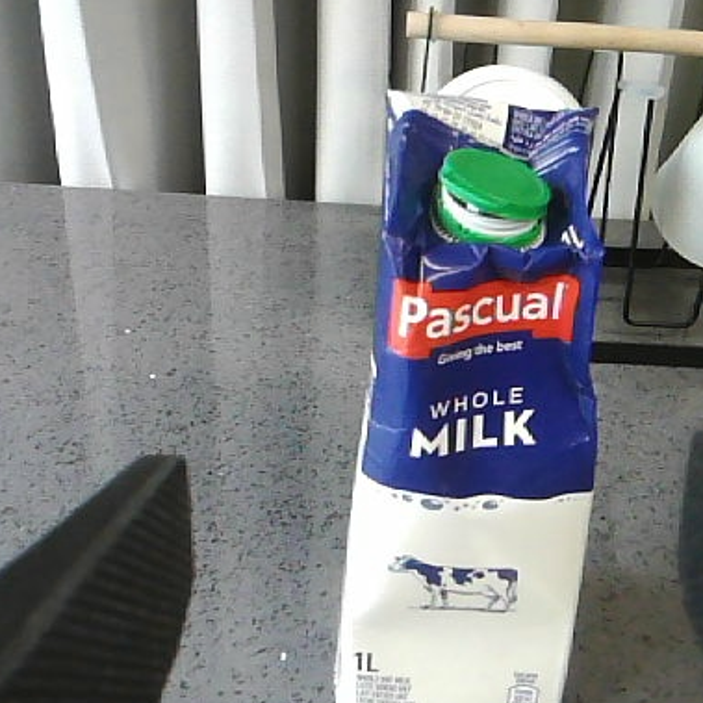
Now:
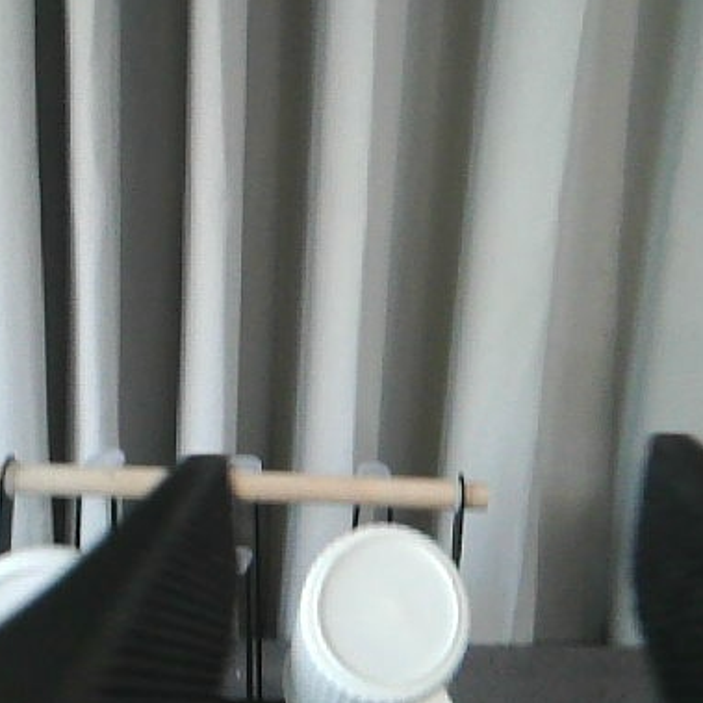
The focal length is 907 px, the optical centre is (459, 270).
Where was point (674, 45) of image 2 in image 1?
out of view
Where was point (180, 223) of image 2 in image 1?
out of view
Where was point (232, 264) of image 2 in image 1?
out of view
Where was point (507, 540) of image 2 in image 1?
out of view
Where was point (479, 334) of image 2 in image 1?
out of view
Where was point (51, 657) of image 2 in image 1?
on the gripper
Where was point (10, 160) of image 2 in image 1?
out of view
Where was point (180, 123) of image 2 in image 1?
out of view
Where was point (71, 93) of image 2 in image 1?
out of view
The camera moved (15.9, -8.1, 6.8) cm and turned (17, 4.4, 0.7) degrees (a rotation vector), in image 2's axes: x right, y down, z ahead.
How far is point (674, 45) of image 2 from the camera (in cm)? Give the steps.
In image 1: out of view, so can't triangulate
Depth ≈ 58.9 cm
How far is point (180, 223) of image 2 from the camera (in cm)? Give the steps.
In image 1: out of view, so can't triangulate
Depth ≈ 58.4 cm
